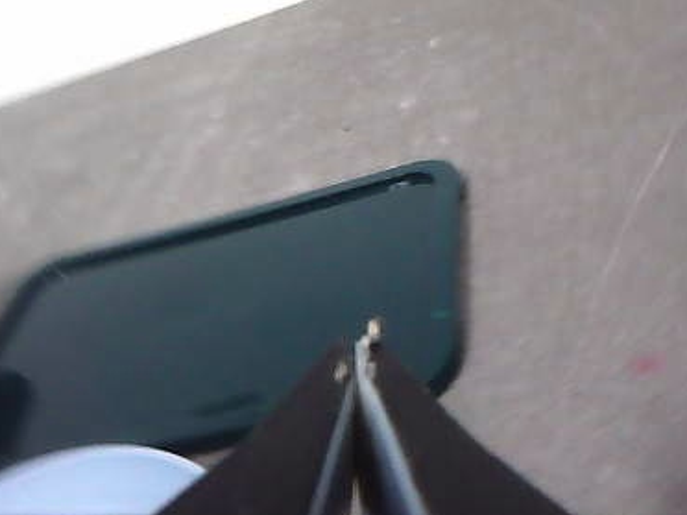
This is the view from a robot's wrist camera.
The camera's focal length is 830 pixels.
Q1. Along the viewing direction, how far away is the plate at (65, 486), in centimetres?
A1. Approx. 31.9 centimetres

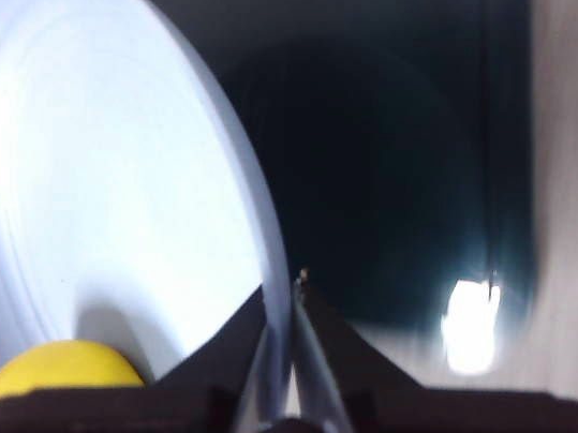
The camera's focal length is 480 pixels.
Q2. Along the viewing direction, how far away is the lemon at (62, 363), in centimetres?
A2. Approx. 17.2 centimetres

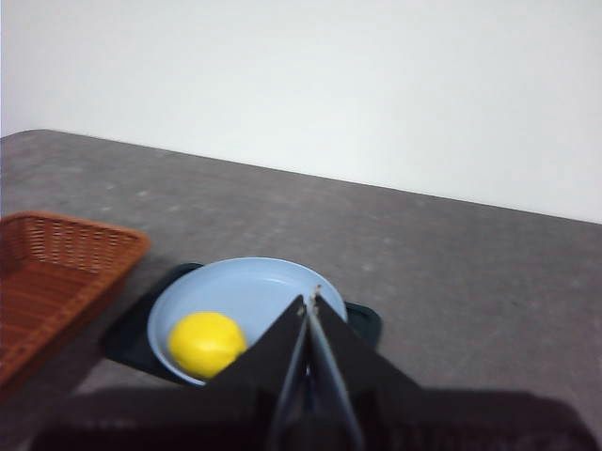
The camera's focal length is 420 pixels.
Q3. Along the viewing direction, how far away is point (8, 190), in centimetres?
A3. Approx. 69.5 centimetres

